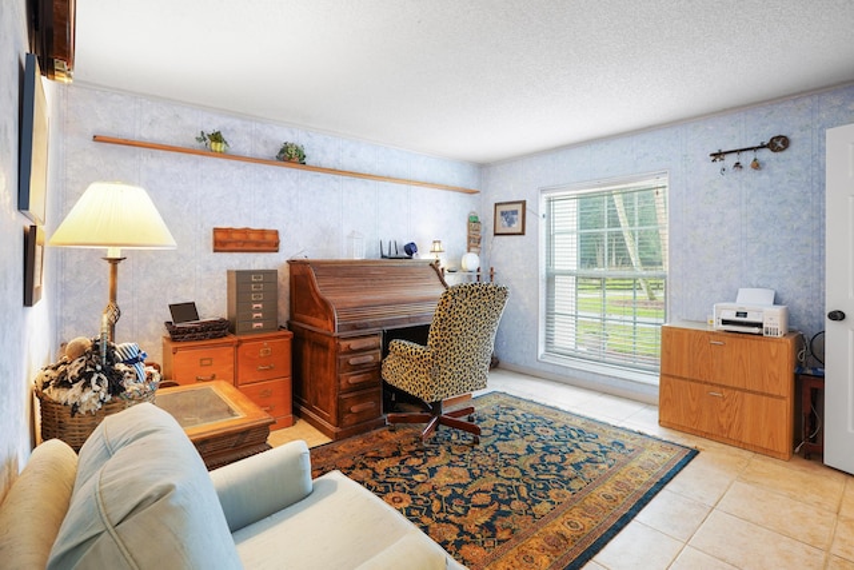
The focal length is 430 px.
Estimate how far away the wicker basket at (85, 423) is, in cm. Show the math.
Edges: (34, 395), (155, 394)
True span ~ 37.0 cm
Span in pixels = sqrt((155 - 34)**2 + (395 - 394)**2) = 121 px
Distance = focal length * true span / span in pixels = 430 * 37.0 / 121 = 131.5 cm
